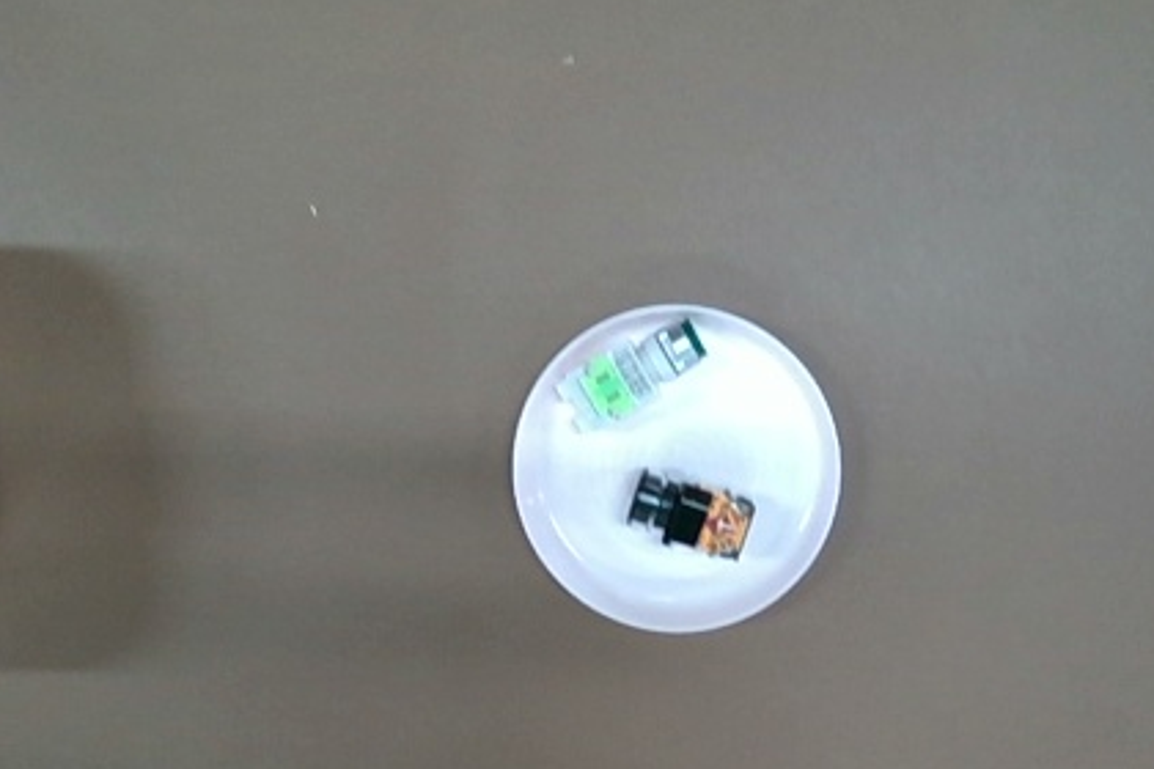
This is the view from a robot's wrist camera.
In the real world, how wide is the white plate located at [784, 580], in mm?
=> 187 mm.
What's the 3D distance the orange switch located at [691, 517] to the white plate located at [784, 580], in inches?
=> 2.6 in.
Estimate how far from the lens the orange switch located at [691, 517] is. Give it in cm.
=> 59.3 cm.
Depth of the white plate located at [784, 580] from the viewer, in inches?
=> 23.9 in.
